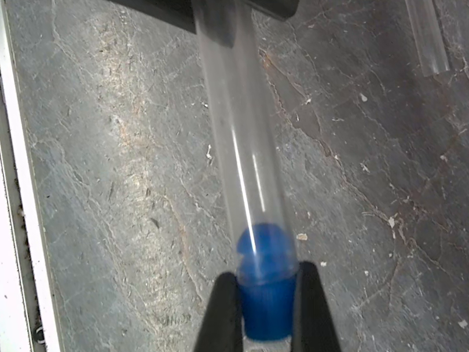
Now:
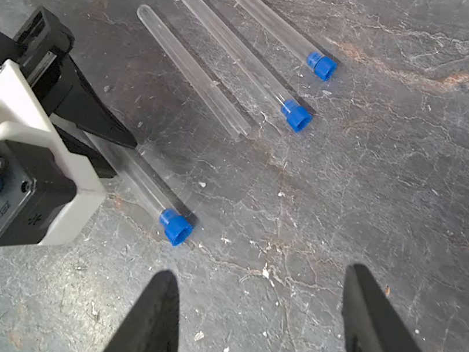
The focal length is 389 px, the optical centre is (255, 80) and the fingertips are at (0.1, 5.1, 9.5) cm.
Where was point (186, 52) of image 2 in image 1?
out of view
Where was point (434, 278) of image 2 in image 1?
out of view
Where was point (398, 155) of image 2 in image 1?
out of view
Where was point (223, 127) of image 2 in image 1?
[414, 49]
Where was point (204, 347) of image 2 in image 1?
[303, 249]
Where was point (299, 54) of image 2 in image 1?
out of view
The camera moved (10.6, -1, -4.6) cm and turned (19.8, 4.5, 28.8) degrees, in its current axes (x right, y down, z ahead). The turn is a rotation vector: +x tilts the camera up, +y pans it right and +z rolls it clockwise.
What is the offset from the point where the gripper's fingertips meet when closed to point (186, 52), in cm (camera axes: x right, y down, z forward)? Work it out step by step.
Same point in image 1: out of view, so can't triangulate
Depth by eye ≈ 32.6 cm
Right of the camera ≈ -5.7 cm
Down from the camera ≈ -2.2 cm
From the fingertips = (right, down, depth) - fingertips = (-5.7, -2.2, 32.6) - (0.1, 5.1, 9.5) = (-5.8, -7.3, 23.1) cm
Between the fingers? no
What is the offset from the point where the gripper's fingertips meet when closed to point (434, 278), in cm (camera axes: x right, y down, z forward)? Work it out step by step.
Same point in image 1: out of view, so can't triangulate
Depth by eye ≈ 24.0 cm
Right of the camera ≈ 11.1 cm
Down from the camera ≈ 11.4 cm
From the fingertips = (right, down, depth) - fingertips = (11.1, 11.4, 24.0) - (0.1, 5.1, 9.5) = (11.0, 6.3, 14.5) cm
Between the fingers? no
